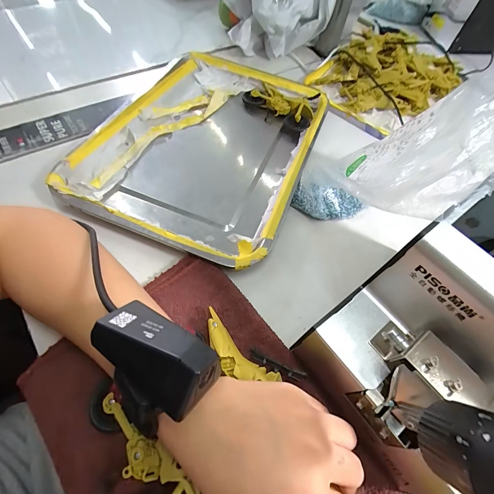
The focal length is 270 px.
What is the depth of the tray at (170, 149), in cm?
36.8
